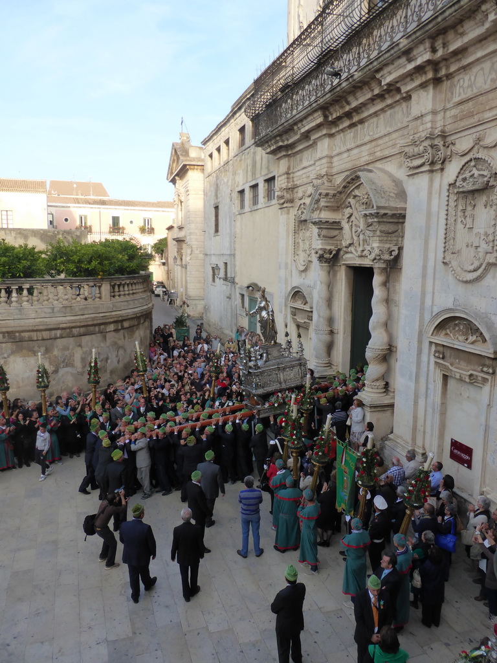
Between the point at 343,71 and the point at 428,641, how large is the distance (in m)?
11.0

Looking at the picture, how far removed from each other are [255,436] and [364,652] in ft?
15.8

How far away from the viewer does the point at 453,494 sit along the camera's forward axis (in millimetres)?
8367

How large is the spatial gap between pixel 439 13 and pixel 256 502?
26.7ft

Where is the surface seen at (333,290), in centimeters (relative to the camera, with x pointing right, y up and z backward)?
(229, 111, -1325)

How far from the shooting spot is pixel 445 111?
8617 millimetres

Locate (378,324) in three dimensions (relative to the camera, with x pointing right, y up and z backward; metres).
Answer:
(2.77, 0.16, -10.51)

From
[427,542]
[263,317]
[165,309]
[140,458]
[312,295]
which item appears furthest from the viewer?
[165,309]

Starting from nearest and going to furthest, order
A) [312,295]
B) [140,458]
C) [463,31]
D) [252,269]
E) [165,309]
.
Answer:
[463,31], [140,458], [312,295], [252,269], [165,309]

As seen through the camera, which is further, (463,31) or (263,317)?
(263,317)

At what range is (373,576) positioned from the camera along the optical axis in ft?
17.1

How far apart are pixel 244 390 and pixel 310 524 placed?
438 cm

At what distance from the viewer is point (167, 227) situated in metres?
53.9

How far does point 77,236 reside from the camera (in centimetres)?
2164

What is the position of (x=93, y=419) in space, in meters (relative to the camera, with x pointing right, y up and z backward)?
(-3.14, -1.78, -9.98)

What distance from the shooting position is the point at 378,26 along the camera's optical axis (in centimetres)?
983

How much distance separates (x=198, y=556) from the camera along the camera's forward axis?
22.2 feet

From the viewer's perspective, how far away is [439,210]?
881cm

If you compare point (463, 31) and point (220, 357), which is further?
point (220, 357)

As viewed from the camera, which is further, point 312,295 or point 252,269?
point 252,269

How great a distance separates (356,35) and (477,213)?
5.40 meters

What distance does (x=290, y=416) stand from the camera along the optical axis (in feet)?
28.7

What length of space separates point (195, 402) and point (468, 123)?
8157 mm
